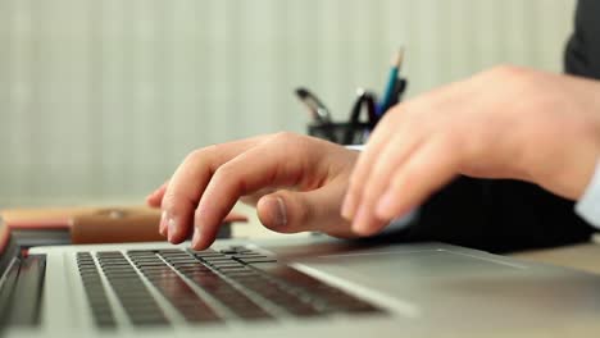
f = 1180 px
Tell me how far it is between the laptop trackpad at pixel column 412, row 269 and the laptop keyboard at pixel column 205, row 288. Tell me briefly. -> Best guess: 0.086 metres.
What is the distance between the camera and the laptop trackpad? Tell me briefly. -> Close to 0.458 metres.
